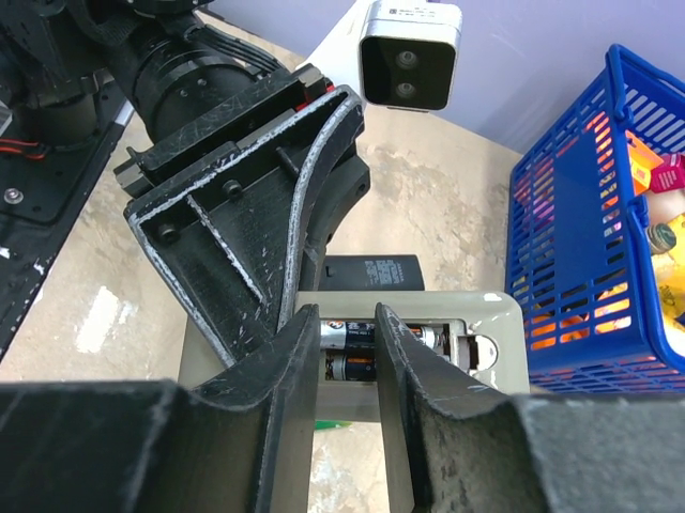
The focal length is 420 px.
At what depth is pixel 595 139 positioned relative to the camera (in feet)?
1.529

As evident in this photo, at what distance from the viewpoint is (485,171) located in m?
0.625

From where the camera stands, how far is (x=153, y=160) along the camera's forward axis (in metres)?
0.156

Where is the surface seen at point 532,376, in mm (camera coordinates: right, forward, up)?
(200, 462, -126)

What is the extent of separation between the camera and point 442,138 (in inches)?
24.31

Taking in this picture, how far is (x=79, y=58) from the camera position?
22.0cm

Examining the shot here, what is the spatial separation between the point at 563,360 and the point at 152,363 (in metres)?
0.375

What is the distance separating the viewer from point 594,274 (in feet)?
1.290

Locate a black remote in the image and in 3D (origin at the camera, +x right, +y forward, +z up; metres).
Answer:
(375,270), at (0.026, 0.458, -0.009)

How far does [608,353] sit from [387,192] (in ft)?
0.983

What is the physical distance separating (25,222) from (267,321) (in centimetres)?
32.9

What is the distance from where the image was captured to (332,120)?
6.26 inches

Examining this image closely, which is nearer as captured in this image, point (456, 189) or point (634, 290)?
point (634, 290)

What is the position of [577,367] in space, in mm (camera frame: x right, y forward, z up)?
(213, 392, -98)

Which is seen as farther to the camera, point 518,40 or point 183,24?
point 518,40

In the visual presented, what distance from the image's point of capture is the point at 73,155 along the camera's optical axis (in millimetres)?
391

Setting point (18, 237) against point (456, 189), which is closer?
point (18, 237)

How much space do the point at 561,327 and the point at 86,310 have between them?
1.430ft
